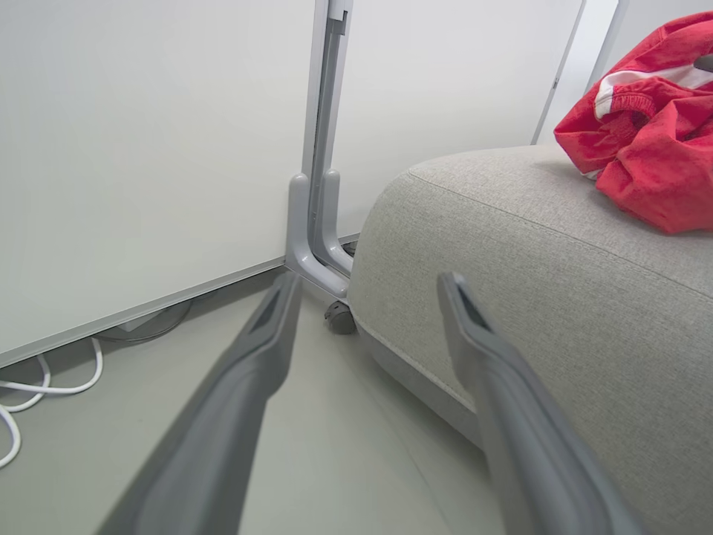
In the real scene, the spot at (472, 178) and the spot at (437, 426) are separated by 13.8 in, point to point.
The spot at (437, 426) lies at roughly 20.4 in from the camera.
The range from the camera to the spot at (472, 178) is 15.5 in.
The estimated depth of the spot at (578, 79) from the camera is 46.6 in.
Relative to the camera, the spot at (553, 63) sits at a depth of 46.9 in.
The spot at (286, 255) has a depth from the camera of 28.3 in.
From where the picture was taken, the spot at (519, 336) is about 13.2 in away.
